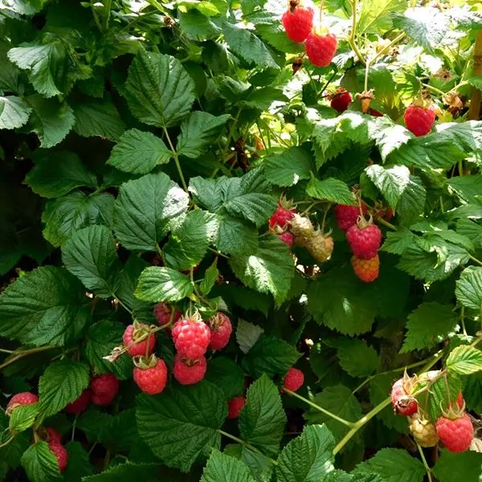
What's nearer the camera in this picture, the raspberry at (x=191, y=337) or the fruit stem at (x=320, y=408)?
That would be the raspberry.

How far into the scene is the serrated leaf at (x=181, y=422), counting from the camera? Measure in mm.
I'd estimate 497 mm.

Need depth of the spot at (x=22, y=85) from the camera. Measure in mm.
I'd estimate 534 mm.

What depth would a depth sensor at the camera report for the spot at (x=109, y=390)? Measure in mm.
It's about 519 mm away.

